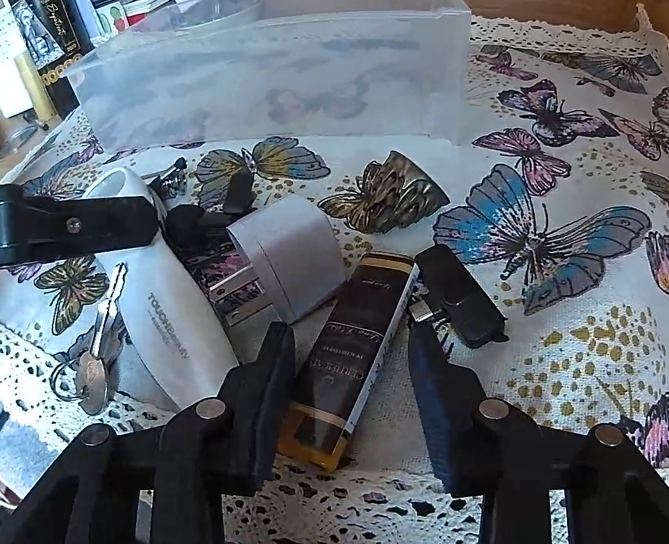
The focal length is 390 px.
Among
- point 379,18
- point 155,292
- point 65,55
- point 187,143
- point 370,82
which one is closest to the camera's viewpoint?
point 155,292

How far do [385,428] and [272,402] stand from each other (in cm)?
3.9

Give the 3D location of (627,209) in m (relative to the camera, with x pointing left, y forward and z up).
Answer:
(-0.122, 0.128, 0.024)

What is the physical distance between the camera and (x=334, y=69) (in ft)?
0.59

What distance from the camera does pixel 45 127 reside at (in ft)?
1.14

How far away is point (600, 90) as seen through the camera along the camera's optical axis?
217mm

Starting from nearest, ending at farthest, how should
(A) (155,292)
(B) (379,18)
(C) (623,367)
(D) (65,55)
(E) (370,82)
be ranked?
(C) (623,367) < (A) (155,292) < (B) (379,18) < (E) (370,82) < (D) (65,55)

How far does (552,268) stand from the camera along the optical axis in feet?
0.43

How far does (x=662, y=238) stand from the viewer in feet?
0.39

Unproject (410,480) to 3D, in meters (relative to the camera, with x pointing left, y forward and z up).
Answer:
(-0.019, 0.092, -0.056)

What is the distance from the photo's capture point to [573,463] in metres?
0.06

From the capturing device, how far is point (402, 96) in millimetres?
186

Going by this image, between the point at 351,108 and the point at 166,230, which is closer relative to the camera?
the point at 166,230

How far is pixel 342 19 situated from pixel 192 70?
8.9 centimetres

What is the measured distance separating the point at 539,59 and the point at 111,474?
1.194ft

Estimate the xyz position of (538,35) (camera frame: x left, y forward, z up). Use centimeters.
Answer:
(-18.7, 27.5, 21.4)

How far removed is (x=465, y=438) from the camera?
72mm

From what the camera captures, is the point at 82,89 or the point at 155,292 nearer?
the point at 155,292

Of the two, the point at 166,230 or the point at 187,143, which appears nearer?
the point at 166,230

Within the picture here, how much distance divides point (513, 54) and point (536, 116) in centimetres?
11.0

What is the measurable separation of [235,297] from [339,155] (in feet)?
0.32

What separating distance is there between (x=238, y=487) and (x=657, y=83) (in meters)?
0.38

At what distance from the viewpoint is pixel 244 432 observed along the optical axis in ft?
0.25
